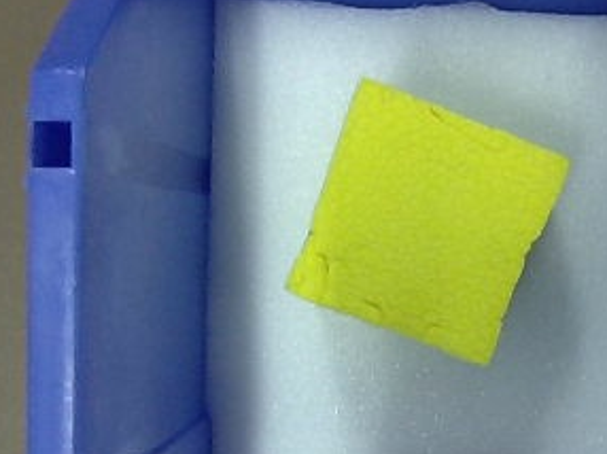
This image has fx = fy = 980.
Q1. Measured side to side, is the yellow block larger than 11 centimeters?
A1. no

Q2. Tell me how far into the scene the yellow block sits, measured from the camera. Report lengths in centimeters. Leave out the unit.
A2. 25.7

